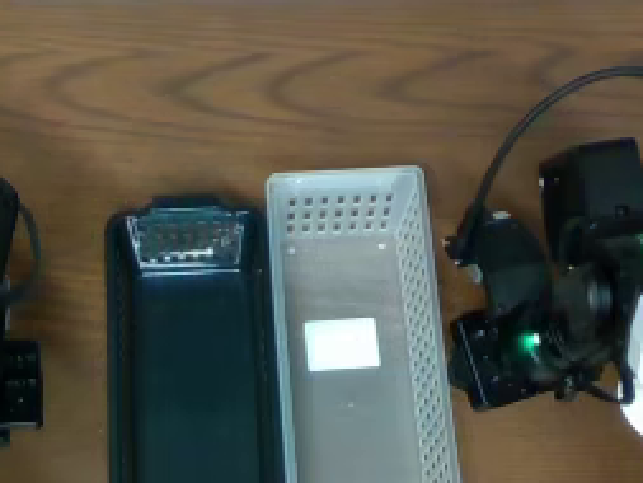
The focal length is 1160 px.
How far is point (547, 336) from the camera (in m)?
0.724
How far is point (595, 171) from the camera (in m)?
0.675
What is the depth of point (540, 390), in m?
0.778
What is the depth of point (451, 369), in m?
0.864
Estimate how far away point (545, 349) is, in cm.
73.0
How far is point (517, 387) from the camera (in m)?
0.772
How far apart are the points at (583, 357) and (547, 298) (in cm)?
4.7
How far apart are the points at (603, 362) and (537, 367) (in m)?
0.049
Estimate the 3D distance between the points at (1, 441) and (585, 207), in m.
0.400
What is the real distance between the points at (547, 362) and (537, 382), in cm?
3.2
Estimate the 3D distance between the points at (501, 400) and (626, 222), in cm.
14.7
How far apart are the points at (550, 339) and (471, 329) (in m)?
0.060
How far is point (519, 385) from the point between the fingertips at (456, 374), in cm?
10.3
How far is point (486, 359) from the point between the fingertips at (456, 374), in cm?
10.6
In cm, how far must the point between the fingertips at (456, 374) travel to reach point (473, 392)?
10.6
